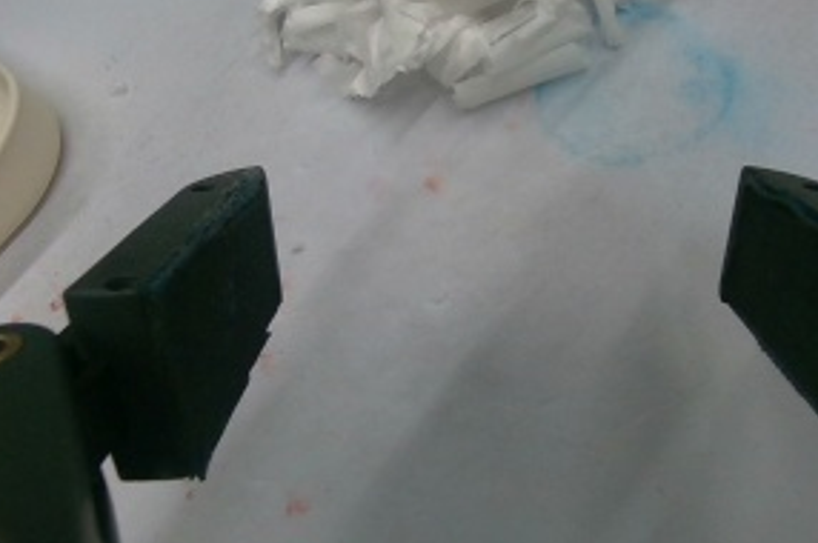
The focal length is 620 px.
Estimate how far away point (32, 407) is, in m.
0.061
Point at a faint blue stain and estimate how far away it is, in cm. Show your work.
Pixel: (659, 95)
Endpoints: (538, 109), (732, 57)
Size in pixels = sqrt((732 - 538)**2 + (109 - 57)**2) = 201 px
Physical size ~ 4.6 cm
Depth = focal length * physical size / size in pixels = 620 * 4.6 / 201 = 14.2 cm
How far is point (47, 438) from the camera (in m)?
0.057
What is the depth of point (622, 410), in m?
0.114
